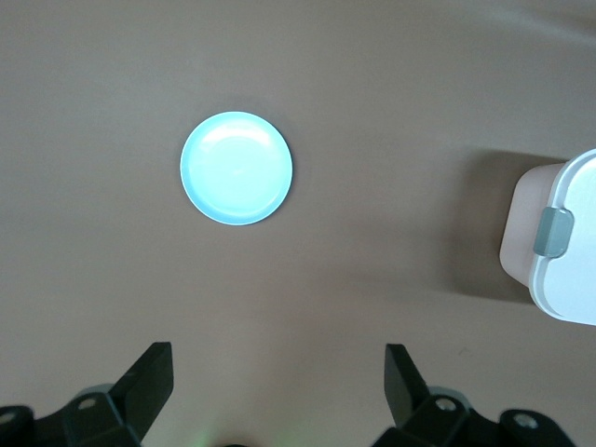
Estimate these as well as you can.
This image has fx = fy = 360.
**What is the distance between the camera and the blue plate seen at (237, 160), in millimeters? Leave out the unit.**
603

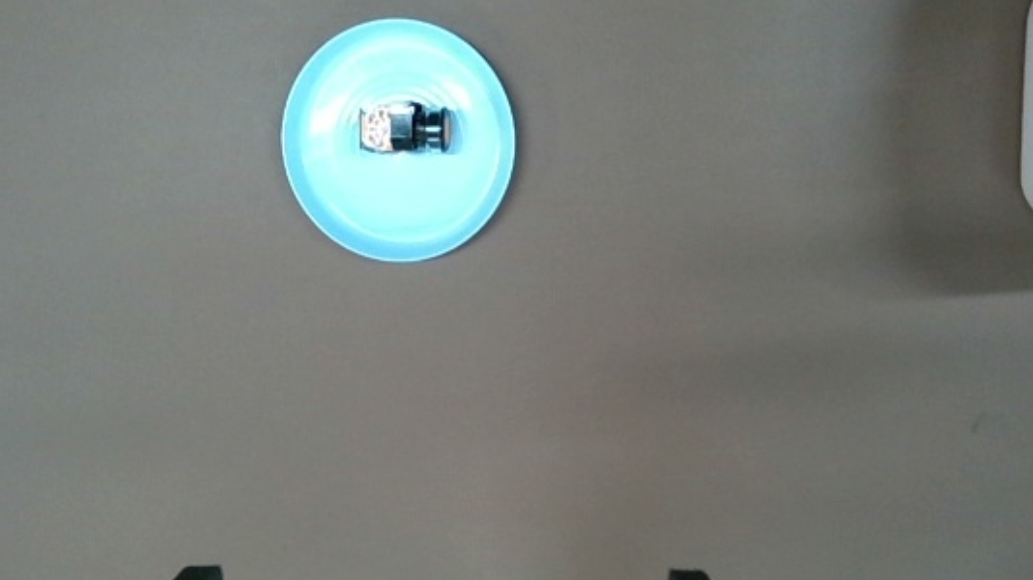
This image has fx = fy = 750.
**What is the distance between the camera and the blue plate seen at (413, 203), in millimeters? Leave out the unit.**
607

